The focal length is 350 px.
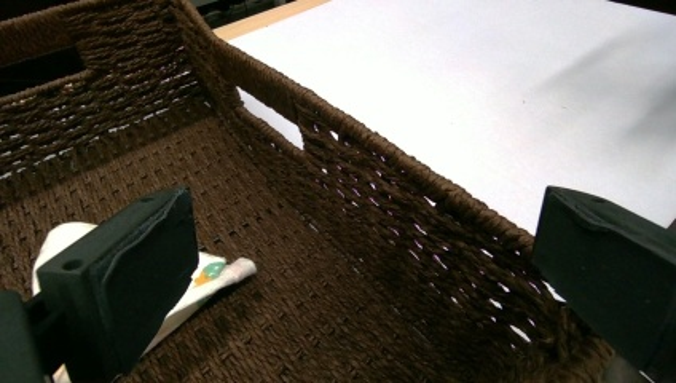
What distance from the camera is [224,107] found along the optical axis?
303 millimetres

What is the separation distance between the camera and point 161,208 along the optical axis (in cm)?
7.9

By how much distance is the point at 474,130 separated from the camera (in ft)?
1.065

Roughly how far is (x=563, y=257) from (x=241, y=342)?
0.180 m

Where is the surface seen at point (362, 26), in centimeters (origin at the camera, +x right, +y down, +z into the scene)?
(3.4, -22.9, 47.8)

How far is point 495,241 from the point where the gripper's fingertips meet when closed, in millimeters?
44

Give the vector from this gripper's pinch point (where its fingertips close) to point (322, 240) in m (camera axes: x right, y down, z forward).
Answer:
(-0.021, 0.027, 0.136)

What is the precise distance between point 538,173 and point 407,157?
204 millimetres

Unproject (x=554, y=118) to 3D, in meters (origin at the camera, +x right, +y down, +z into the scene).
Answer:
(0.207, -0.070, 0.330)

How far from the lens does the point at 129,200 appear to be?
283mm

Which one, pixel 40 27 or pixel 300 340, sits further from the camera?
pixel 40 27

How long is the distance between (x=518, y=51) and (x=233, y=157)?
1.176 feet

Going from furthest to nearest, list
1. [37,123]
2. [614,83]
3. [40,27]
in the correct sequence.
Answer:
[614,83] > [37,123] > [40,27]

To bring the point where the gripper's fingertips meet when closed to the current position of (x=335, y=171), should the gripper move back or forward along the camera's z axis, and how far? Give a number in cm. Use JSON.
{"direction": "forward", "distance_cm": 7.1}

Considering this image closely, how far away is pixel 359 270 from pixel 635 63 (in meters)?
0.411

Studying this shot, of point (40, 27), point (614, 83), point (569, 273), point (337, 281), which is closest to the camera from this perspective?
point (569, 273)

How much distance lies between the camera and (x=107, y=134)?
13.26 inches

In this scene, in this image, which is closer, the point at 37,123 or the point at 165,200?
the point at 165,200

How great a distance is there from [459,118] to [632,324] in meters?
0.295

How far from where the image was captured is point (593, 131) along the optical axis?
316mm

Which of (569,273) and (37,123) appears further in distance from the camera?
(37,123)

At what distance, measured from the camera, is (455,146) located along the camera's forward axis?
310 mm

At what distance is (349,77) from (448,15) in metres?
0.214

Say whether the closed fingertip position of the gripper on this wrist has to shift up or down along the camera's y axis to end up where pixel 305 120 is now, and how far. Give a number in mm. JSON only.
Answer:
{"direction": "up", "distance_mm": 44}

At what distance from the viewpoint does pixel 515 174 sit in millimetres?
285

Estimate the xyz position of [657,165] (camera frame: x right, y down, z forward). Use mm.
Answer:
(265, -22, 285)

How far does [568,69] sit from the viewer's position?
1.266ft
